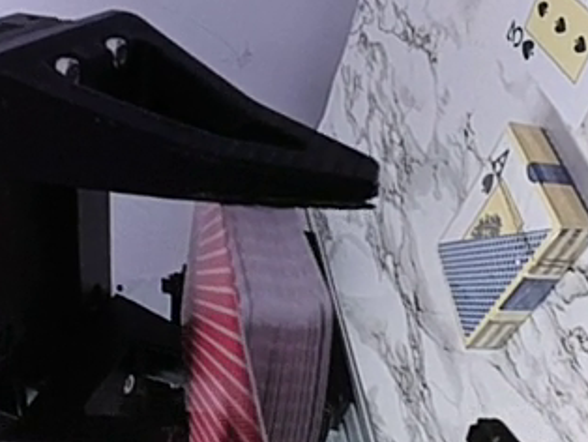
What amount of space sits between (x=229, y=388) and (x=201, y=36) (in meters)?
0.553

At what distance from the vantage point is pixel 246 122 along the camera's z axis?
0.443 ft

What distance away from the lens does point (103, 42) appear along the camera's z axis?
0.132 m

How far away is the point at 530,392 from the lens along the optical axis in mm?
280

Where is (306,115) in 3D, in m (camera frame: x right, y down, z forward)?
(0.013, -0.112, 0.681)

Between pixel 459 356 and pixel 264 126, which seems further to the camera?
pixel 459 356

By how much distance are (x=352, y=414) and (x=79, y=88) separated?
1.395 feet

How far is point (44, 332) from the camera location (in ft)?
0.520

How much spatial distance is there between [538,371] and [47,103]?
24.7cm

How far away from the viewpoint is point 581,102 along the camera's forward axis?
25.8 cm

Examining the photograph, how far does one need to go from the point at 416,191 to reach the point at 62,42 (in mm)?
321

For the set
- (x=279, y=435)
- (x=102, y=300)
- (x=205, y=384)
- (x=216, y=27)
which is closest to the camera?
(x=279, y=435)

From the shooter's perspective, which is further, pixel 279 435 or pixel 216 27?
pixel 216 27

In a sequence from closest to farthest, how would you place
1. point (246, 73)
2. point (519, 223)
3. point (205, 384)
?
point (205, 384)
point (519, 223)
point (246, 73)

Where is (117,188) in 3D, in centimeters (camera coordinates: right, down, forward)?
(-3.1, -0.5, 11.0)

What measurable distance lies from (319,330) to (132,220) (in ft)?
2.211

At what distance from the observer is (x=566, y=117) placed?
0.270 meters

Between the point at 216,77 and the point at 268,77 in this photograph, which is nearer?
the point at 216,77

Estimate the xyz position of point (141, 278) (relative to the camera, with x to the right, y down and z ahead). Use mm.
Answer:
(-191, 74, 798)

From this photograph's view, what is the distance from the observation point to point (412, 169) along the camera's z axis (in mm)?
425

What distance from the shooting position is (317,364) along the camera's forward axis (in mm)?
92

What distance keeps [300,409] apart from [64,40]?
8.4 cm

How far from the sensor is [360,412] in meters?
0.473
